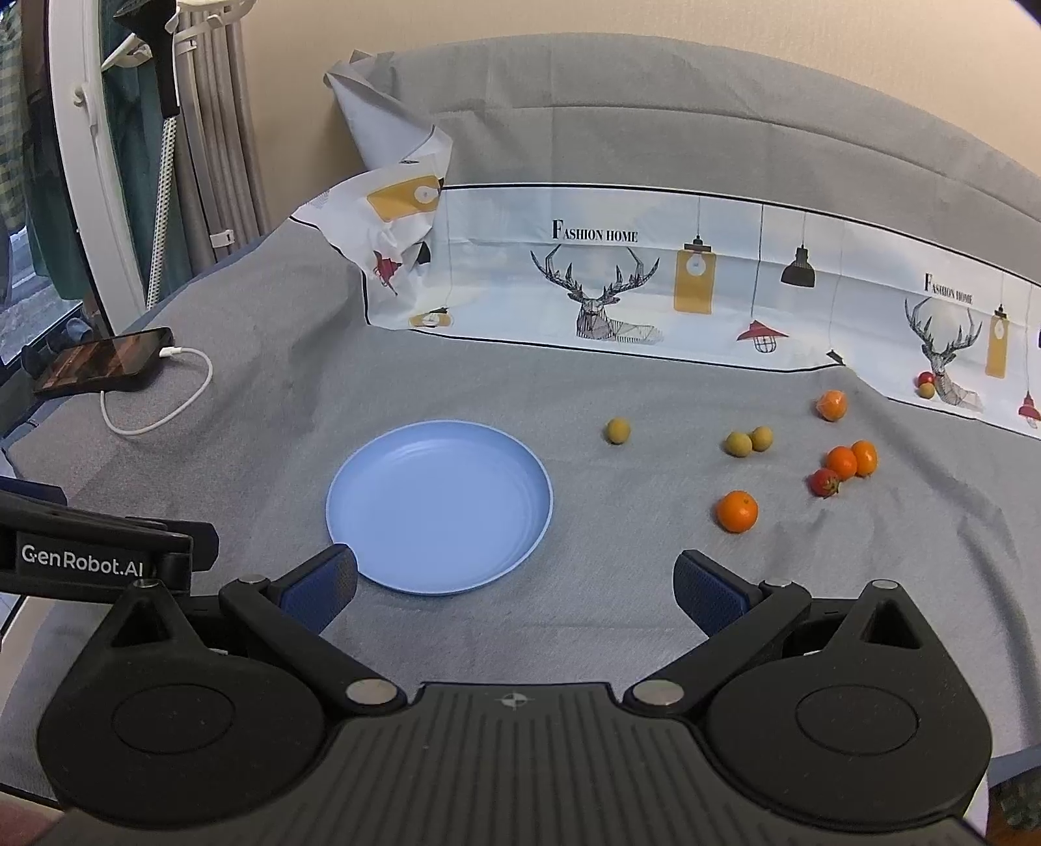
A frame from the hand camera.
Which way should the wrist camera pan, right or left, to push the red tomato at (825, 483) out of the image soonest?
left
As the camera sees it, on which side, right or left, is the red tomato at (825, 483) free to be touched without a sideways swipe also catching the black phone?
right
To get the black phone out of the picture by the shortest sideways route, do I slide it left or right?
left
